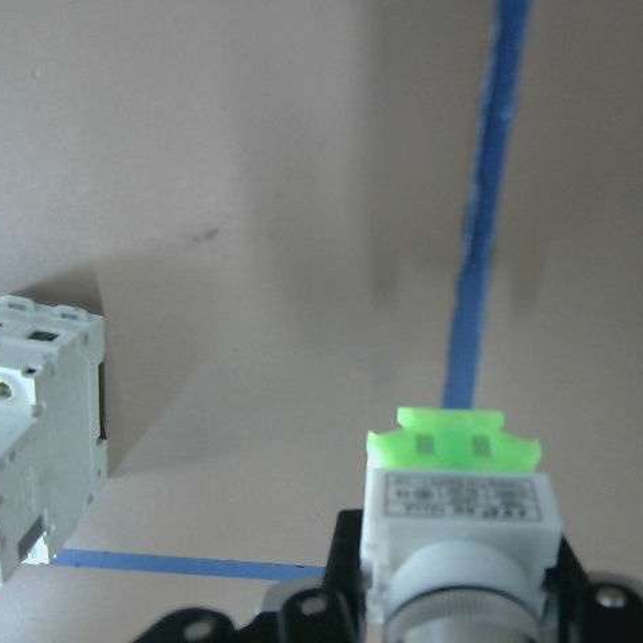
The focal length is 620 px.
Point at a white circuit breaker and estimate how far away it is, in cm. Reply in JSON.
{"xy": [20, 430], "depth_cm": 17.4}
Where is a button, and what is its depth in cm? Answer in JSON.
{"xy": [461, 516], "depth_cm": 12.1}
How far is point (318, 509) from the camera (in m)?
0.245
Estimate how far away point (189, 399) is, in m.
0.225
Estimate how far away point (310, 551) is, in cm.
25.6
